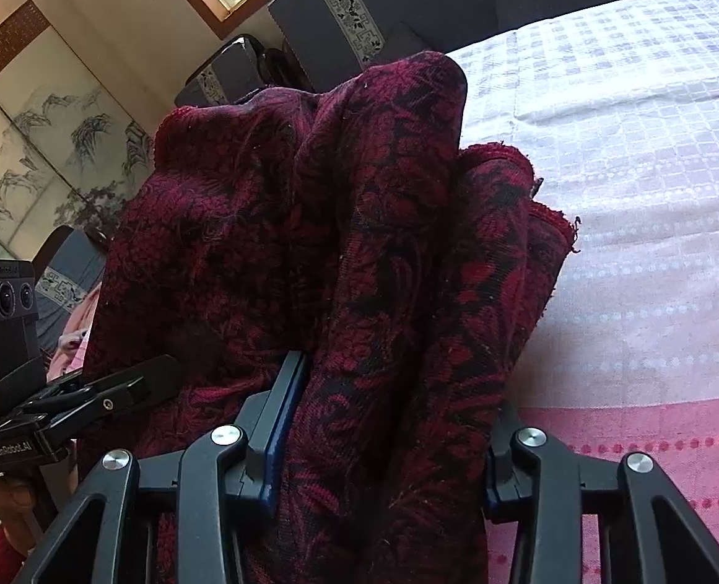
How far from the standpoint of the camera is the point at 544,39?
26.1 centimetres

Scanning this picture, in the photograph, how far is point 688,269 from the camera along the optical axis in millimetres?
105

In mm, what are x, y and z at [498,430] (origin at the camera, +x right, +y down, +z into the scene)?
(32, 33, 81)

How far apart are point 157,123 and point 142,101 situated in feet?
0.533

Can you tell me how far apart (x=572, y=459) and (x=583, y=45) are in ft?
1.045

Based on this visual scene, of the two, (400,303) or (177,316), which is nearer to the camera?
(400,303)

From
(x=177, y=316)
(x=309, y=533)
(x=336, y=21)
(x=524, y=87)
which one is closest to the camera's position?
(x=309, y=533)

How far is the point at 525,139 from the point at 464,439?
0.193m

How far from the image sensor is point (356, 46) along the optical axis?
1.049m

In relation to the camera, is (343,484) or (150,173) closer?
(343,484)

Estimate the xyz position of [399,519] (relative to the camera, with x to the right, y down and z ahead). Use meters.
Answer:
(0.008, 0.052, 0.076)

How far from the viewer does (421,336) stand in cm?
8.4

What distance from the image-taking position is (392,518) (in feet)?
0.252

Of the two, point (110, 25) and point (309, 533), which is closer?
point (309, 533)

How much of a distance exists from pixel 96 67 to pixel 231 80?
96.1 centimetres

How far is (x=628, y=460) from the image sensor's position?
6.1cm

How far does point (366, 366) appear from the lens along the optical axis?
8.2 cm

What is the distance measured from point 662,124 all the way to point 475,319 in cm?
18.3

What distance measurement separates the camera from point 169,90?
1561mm

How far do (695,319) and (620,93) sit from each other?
0.163 m

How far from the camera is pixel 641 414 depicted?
9.3cm

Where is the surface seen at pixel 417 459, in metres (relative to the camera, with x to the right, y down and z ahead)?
(0.012, 0.037, 0.076)

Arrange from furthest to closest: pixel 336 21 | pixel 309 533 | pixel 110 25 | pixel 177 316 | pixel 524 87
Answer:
pixel 110 25 > pixel 336 21 > pixel 524 87 > pixel 177 316 > pixel 309 533
